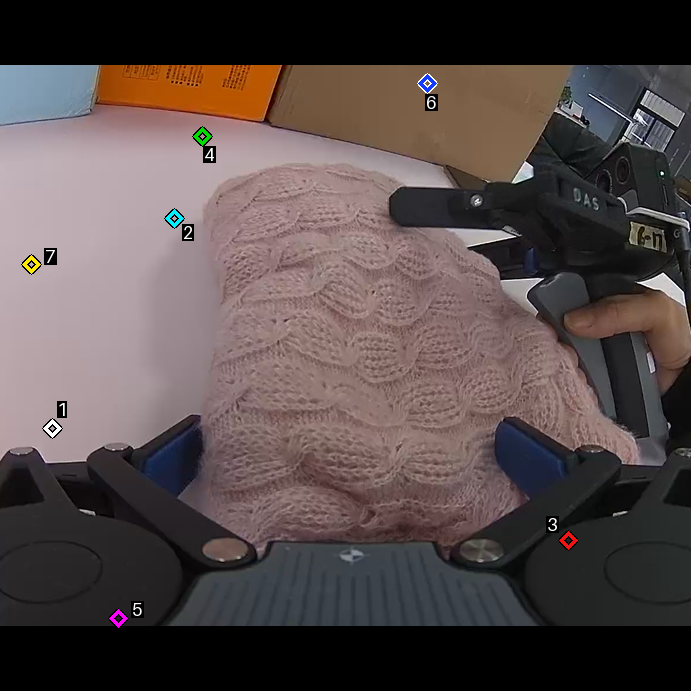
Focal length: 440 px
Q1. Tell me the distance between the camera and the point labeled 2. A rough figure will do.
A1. 307 millimeters

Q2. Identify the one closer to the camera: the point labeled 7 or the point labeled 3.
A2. the point labeled 3

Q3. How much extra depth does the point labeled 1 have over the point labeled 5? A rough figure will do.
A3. 121 millimeters

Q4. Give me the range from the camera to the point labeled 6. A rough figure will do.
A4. 529 millimeters

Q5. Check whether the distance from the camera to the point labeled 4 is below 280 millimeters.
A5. nope

